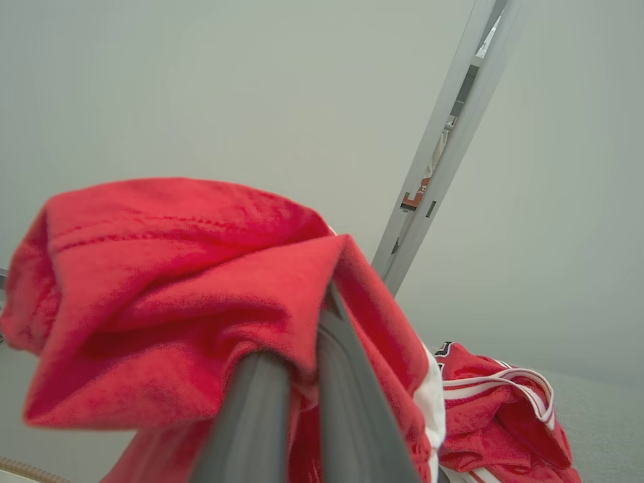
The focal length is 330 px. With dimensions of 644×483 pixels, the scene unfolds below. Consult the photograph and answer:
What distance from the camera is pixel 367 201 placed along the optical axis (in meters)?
0.683

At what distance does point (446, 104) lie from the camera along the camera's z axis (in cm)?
62.0

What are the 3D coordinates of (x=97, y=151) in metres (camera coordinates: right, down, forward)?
(-0.451, -0.182, 0.631)

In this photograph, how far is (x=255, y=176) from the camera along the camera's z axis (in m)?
0.658

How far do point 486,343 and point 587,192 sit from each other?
1.291 ft

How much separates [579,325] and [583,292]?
0.094 m

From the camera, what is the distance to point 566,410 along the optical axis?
0.408 m

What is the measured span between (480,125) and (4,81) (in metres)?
0.906

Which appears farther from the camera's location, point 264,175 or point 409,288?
point 409,288

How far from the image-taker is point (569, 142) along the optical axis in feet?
2.114

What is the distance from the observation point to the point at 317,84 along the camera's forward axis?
0.599m

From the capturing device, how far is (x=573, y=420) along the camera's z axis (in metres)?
0.396

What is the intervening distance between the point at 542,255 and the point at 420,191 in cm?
30.9

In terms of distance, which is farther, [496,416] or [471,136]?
[471,136]

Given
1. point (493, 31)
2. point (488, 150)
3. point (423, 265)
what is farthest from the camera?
point (423, 265)

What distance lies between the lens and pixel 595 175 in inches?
26.30

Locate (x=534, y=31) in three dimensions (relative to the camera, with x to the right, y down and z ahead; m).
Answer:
(0.350, -0.345, 0.575)

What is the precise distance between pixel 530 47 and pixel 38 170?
0.961 meters

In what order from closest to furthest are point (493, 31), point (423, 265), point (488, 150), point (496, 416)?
point (496, 416) → point (493, 31) → point (488, 150) → point (423, 265)

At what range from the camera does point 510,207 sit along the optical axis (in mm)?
691

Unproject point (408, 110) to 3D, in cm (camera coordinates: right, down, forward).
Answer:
(15.6, -23.6, 62.1)

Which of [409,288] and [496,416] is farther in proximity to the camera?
[409,288]

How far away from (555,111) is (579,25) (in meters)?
0.132
